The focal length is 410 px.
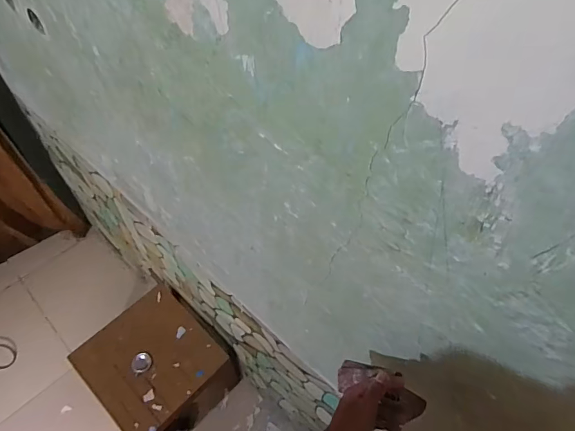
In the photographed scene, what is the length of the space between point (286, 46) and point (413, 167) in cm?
18.3

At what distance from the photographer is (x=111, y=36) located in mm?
698

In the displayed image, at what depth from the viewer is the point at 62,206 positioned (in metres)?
2.181

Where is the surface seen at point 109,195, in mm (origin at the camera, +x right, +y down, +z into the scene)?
(-677, -75, 1553)

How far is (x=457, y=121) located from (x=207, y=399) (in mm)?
1826

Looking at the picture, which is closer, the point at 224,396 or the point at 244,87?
the point at 244,87

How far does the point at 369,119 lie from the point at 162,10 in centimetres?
32.7

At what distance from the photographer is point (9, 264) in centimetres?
208.1

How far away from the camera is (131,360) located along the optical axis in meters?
1.560

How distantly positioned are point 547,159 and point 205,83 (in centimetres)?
43.4

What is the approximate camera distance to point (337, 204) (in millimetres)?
544

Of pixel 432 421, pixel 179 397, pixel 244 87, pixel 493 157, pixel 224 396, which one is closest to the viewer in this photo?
pixel 493 157

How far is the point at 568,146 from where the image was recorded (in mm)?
297

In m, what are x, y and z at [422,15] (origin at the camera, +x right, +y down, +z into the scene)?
(0.101, -0.151, 0.311)

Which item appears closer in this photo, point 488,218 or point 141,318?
point 488,218

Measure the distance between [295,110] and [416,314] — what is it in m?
0.329

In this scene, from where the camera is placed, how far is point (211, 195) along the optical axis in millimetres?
824

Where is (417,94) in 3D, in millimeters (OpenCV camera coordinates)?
(113, -105, 359)

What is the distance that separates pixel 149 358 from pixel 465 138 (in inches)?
60.25

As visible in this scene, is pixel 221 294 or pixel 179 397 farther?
pixel 179 397

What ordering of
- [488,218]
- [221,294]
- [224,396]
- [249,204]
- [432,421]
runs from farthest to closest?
[224,396] > [221,294] > [432,421] > [249,204] > [488,218]

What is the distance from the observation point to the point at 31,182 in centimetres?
191.3

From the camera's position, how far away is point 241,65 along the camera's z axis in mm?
503
